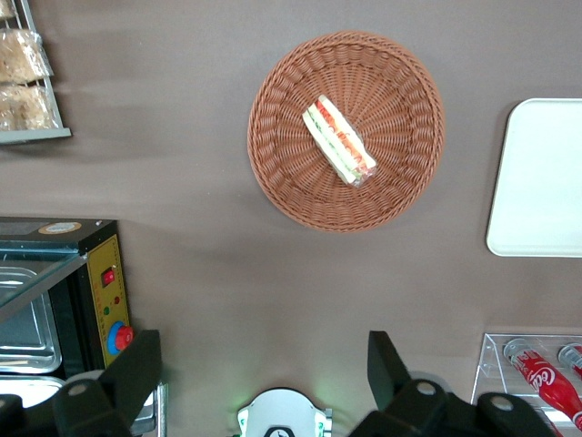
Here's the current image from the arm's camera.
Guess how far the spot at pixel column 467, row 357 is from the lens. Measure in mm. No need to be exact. ~708 millimeters.
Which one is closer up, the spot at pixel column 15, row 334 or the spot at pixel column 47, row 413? The spot at pixel column 47, row 413.
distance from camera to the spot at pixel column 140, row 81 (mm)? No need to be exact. ~565 millimeters.
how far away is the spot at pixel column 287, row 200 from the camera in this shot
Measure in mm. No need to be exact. ~572 millimeters.
